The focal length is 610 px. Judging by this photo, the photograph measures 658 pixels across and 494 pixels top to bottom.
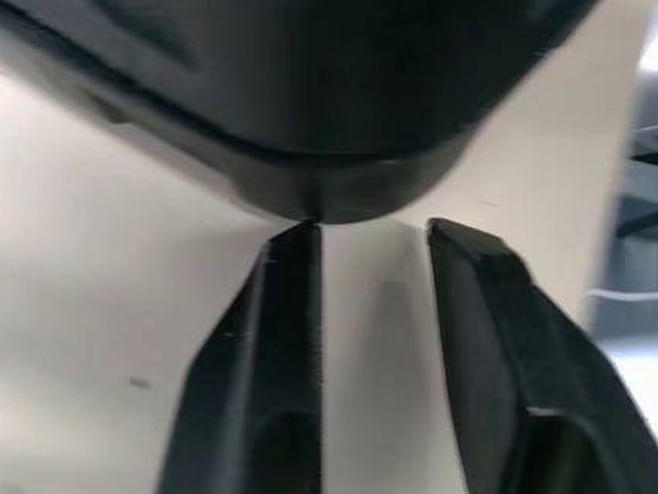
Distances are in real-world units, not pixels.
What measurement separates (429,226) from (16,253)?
73 millimetres

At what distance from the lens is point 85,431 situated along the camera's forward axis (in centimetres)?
9.9

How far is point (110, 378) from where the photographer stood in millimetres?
102

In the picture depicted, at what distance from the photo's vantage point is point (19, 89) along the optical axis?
0.121 metres

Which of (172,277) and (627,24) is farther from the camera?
(627,24)

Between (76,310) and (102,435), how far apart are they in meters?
0.022

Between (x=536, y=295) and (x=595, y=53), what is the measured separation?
3.04 inches

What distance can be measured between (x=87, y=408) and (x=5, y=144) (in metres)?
0.054

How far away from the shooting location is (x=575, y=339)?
0.227ft

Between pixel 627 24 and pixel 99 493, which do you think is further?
pixel 627 24

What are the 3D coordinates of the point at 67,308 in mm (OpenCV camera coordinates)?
(-45, 11, 106)

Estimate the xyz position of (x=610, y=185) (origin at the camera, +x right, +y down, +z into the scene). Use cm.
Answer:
(5.4, -1.2, 11.7)

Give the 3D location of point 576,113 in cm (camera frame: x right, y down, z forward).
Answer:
(5.0, -2.7, 12.2)

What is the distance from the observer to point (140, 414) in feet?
0.328

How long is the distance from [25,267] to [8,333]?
12 mm

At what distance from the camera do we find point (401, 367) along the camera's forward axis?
0.333 ft

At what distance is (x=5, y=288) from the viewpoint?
0.351 feet

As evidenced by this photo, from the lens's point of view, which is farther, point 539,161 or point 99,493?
point 539,161

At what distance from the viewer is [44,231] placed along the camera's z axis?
0.110 m

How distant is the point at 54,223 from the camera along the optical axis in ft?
0.364

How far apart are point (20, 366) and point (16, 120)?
4.9cm
